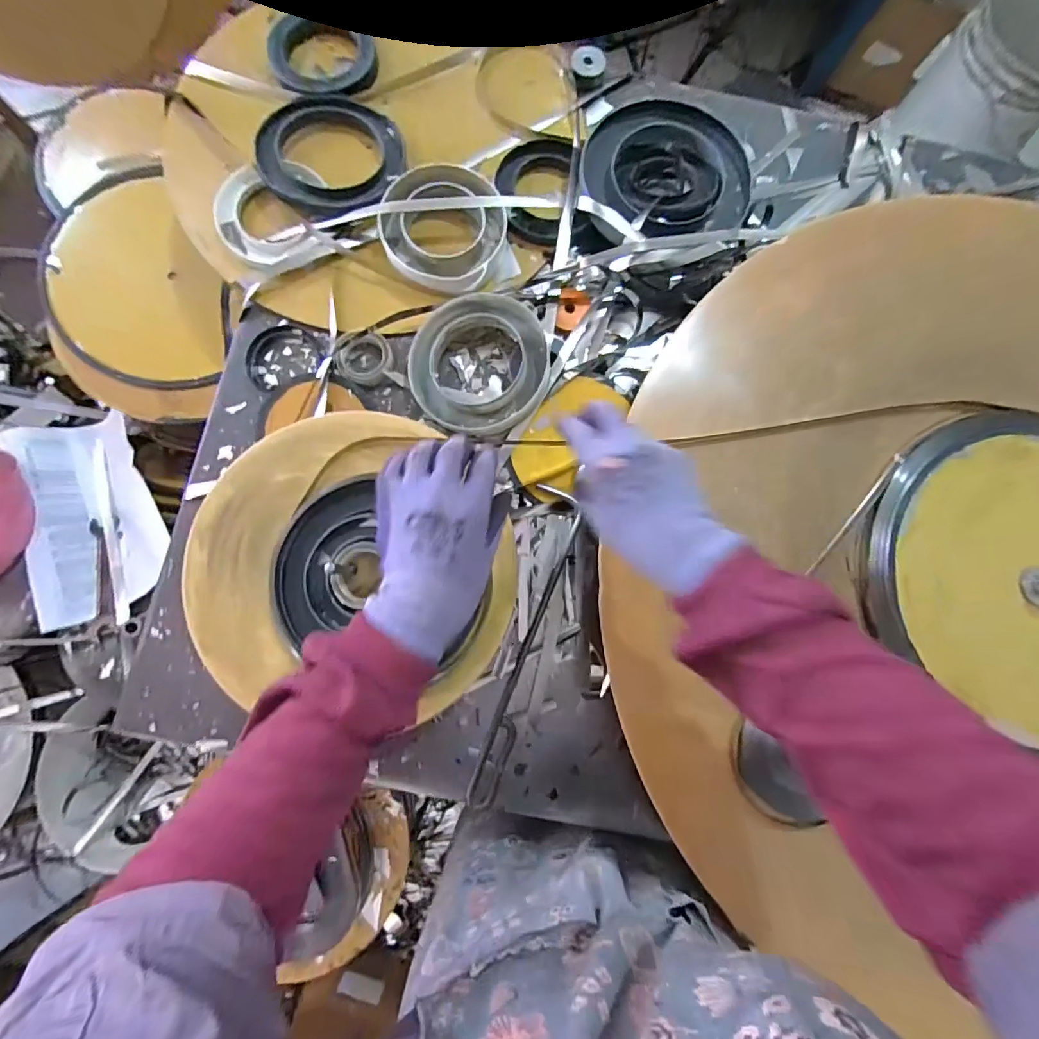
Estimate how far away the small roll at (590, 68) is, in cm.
56.8
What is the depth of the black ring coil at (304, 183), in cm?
52.1
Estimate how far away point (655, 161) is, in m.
0.517
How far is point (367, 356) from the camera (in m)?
0.488
